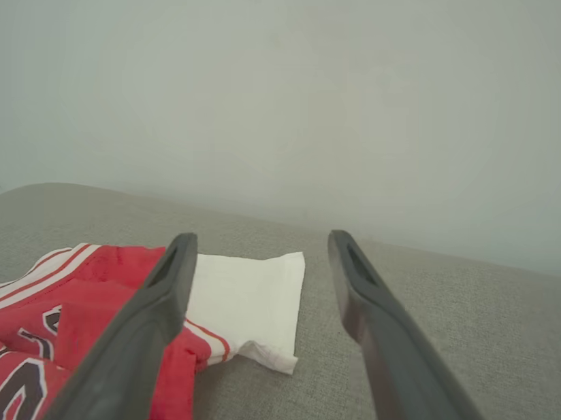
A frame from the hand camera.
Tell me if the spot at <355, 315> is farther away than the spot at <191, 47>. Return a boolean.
false

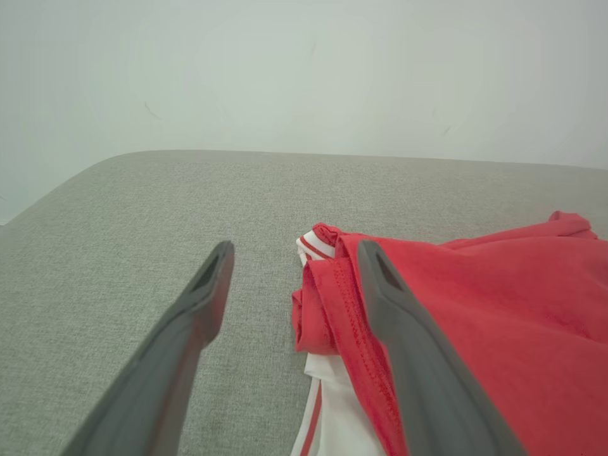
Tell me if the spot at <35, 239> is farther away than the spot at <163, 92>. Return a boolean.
false

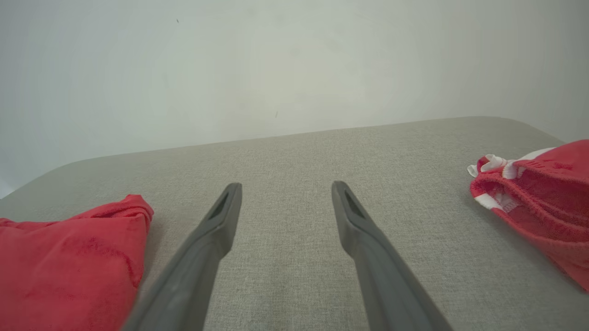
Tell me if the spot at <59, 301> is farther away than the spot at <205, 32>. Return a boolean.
false

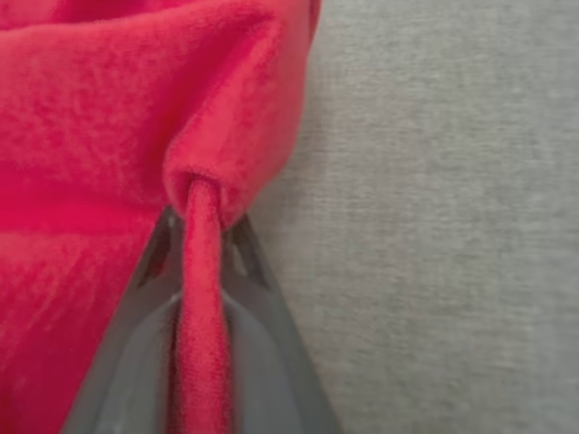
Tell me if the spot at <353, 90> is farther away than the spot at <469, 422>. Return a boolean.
true

